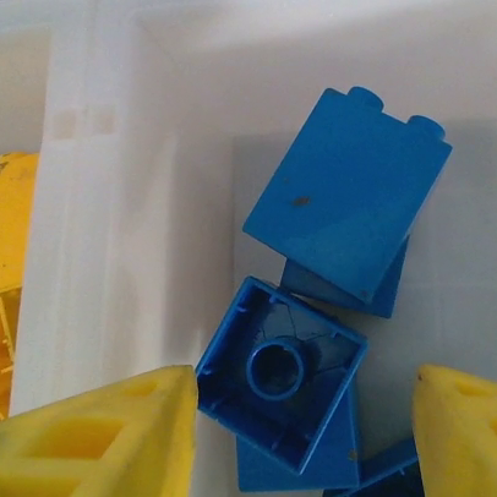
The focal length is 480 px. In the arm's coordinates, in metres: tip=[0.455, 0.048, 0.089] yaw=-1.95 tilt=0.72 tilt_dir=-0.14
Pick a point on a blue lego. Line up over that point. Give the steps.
Blue lego: at (276, 371)
Spot straight below the gripper: (319, 380)
Gap right in the image ≈ -0.010 m
Gap up in the image ≈ 0.001 m
Image right, in the arm's axes = (cos(yaw), sin(yaw)) = (cos(-1.95), sin(-1.95)) = (-0.370, -0.929)
Image up, in the arm's axes = (-sin(yaw), cos(yaw)) = (0.929, -0.370)
Move = gap right × image right + gap up × image up = -0.010 × (-0.370, -0.929) + 0.001 × (0.929, -0.370) = (0.005, 0.009) m
Target = tip + move = (0.455, 0.048) + (0.005, 0.009) = (0.460, 0.057) m
Length of the move = √(0.005² + 0.009²) = 0.010 m
Already lined up (within 0.02 m)? 0.010 < 0.02, so yes
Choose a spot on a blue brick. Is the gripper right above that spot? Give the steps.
Blue brick: at (332, 469)
Spot straight below the gripper: (319, 380)
Gap right in the image ≈ 0.001 m
Gap up in the image ≈ -0.023 m
Image right, in the arm's axes = (cos(yaw), sin(yaw)) = (cos(-1.95), sin(-1.95)) = (-0.370, -0.929)
Image up, in the arm's axes = (-sin(yaw), cos(yaw)) = (0.929, -0.370)
Move = gap right × image right + gap up × image up = 0.001 × (-0.370, -0.929) + (-0.023) × (0.929, -0.370) = (-0.022, 0.008) m
Target = tip + move = (0.455, 0.048) + (-0.022, 0.008) = (0.433, 0.056) m
Length of the move = √((-0.022)² + 0.008²) = 0.023 m
Lined up (within 0.02 m)? 0.023 ≥ 0.02, so no
